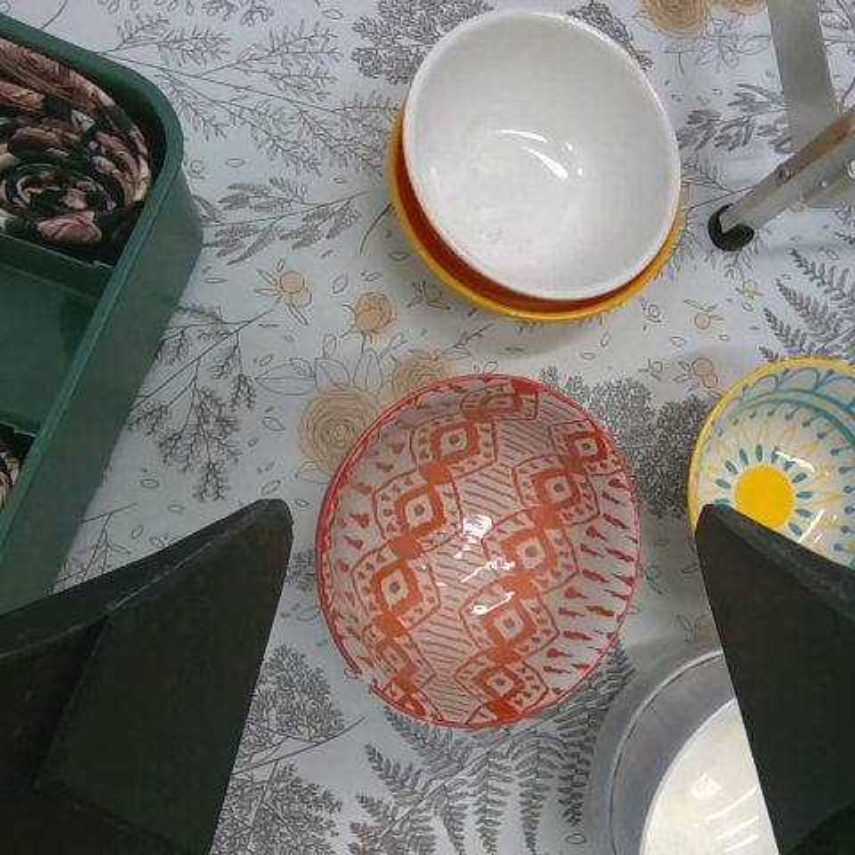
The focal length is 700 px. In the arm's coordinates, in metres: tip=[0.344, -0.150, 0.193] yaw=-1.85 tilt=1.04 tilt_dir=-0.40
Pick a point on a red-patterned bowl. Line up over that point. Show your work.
Red-patterned bowl: at (480, 524)
Spot straight below the gripper: (425, 528)
Error right in the picture: about 0.022 m
Error up in the picture: about 0.002 m
Picture right, in the arm's axes = (cos(yaw), sin(yaw)) = (cos(-1.85), sin(-1.85)) = (-0.276, -0.961)
Picture up, in the arm's axes = (-sin(yaw), cos(yaw)) = (0.961, -0.276)
Move = error right * picture right + error up * picture up = 0.022 * (-0.276, -0.961) + 0.002 * (0.961, -0.276) = (-0.004, -0.022) m
Goal = tip + move = (0.344, -0.150) + (-0.004, -0.022) = (0.340, -0.172) m
Distance to move = sqrt((-0.004)^2 + (-0.022)^2) = 0.022 m
Lined up before the move (within 0.02 m)? 0.022 >= 0.02, so no
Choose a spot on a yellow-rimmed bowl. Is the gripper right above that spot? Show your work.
Yellow-rimmed bowl: at (811, 449)
Spot straight below the gripper: (425, 528)
Error right in the picture: about 0.191 m
Error up in the picture: about 0.041 m
Picture right, in the arm's axes = (cos(yaw), sin(yaw)) = (cos(-1.85), sin(-1.85)) = (-0.276, -0.961)
Picture up, in the arm's axes = (-sin(yaw), cos(yaw)) = (0.961, -0.276)
Move = error right * picture right + error up * picture up = 0.191 * (-0.276, -0.961) + 0.041 * (0.961, -0.276) = (-0.013, -0.195) m
Goal = tip + move = (0.344, -0.150) + (-0.013, -0.195) = (0.331, -0.345) m
Distance to move = sqrt((-0.013)^2 + (-0.195)^2) = 0.195 m
Lined up (within 0.02 m)? 0.195 >= 0.02, so no
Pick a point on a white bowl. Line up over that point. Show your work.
White bowl: at (542, 152)
Spot straight below the gripper: (425, 528)
Error right in the picture: about 0.050 m
Error up in the picture: about 0.170 m
Picture right, in the arm's axes = (cos(yaw), sin(yaw)) = (cos(-1.85), sin(-1.85)) = (-0.276, -0.961)
Picture up, in the arm's axes = (-sin(yaw), cos(yaw)) = (0.961, -0.276)
Move = error right * picture right + error up * picture up = 0.050 * (-0.276, -0.961) + 0.170 * (0.961, -0.276) = (0.150, -0.095) m
Goal = tip + move = (0.344, -0.150) + (0.150, -0.095) = (0.494, -0.245) m
Distance to move = sqrt(0.150^2 + (-0.095)^2) = 0.178 m
Lined up before the move (within 0.02 m)? 0.178 >= 0.02, so no
